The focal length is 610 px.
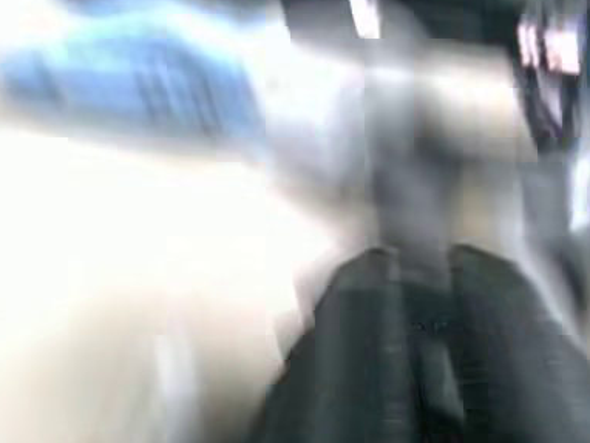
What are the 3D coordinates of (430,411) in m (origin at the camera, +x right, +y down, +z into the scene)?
(0.016, 0.022, 0.068)

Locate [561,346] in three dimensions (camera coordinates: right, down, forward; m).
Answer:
(0.029, 0.014, 0.063)

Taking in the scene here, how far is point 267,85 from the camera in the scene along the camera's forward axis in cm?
38.2

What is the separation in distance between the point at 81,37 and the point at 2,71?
0.078 m

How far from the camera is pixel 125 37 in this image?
41.0cm

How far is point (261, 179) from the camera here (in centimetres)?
34.8

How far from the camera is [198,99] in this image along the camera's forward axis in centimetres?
38.2

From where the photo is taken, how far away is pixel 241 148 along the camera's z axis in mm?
383

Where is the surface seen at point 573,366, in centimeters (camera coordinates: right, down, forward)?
(2.9, 1.5, 6.0)

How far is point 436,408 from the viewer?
0.068 m

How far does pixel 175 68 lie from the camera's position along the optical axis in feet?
1.259

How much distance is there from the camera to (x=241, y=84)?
0.378 metres

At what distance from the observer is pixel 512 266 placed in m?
0.077
